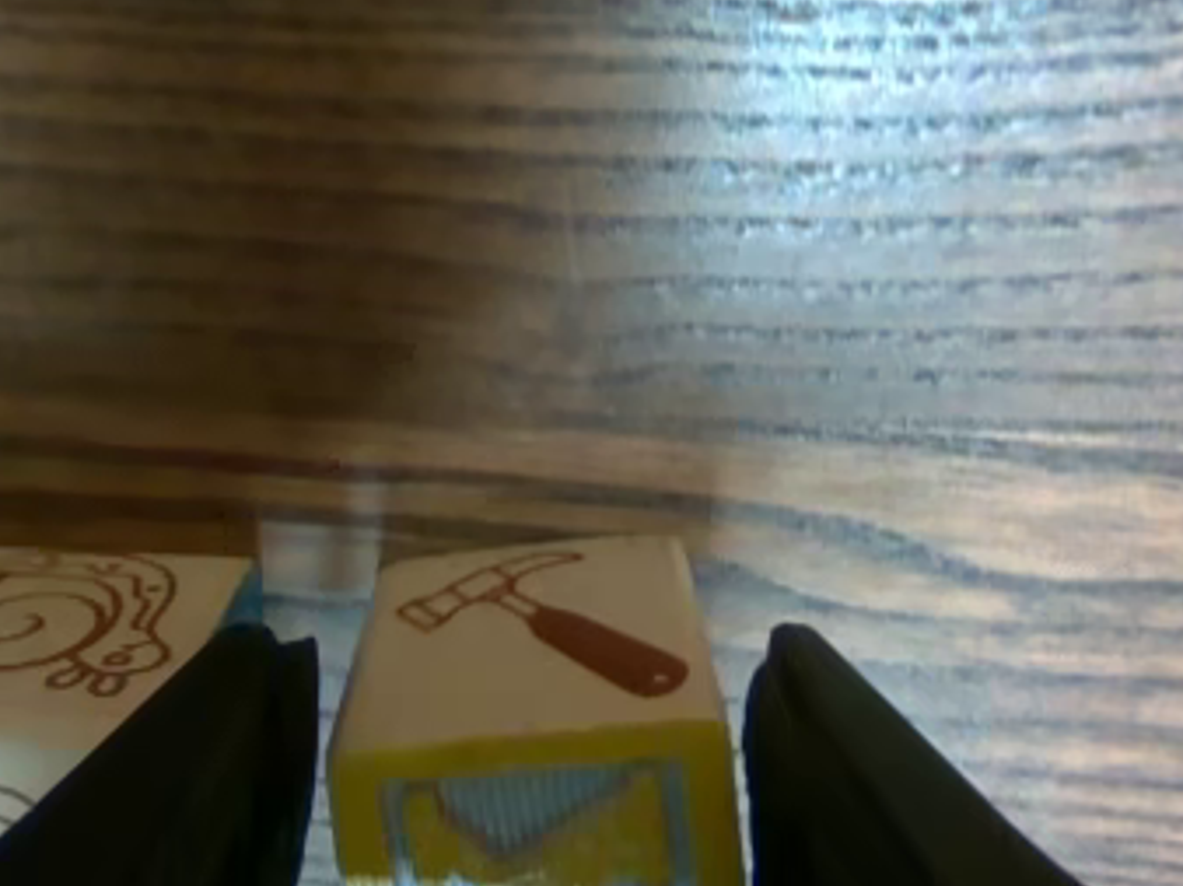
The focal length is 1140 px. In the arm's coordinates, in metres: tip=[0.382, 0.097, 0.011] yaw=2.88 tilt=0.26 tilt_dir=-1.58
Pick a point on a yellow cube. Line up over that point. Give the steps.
Yellow cube: at (530, 740)
Going straight down, the gripper lands at: (478, 691)
Gap right in the picture ≈ 0.004 m
Gap up in the picture ≈ 0.003 m
Picture right, in the arm's axes = (cos(yaw), sin(yaw)) = (cos(2.88), sin(2.88)) = (-0.966, 0.259)
Picture up, in the arm's axes = (-sin(yaw), cos(yaw)) = (-0.259, -0.966)
Move = gap right × picture right + gap up × picture up = 0.004 × (-0.966, 0.259) + 0.003 × (-0.259, -0.966) = (-0.005, -0.002) m
Target = tip + move = (0.382, 0.097) + (-0.005, -0.002) = (0.377, 0.095) m
Length of the move = √((-0.005)² + (-0.002)²) = 0.005 m
Lined up to begin with (within 0.02 m)? 0.005 < 0.02, so yes
